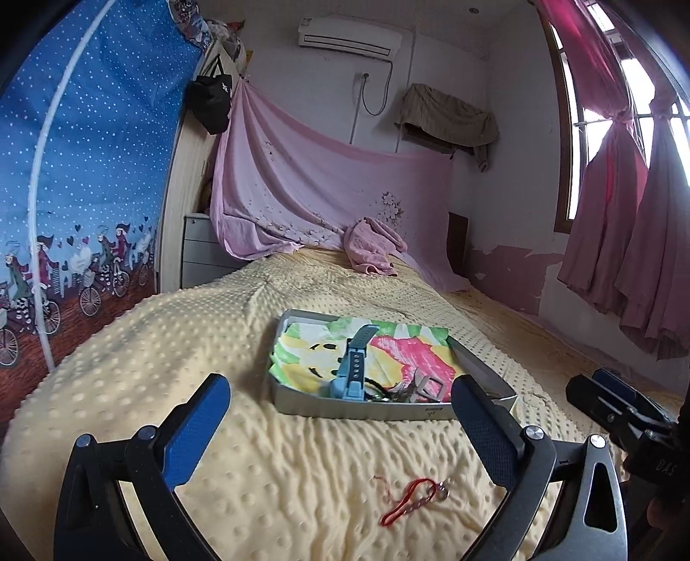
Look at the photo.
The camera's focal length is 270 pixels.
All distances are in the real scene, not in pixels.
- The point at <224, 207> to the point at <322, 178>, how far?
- 676 mm.
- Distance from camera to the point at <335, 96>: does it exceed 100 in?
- No.
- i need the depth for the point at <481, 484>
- 194 mm.
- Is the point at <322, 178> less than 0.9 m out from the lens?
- No.
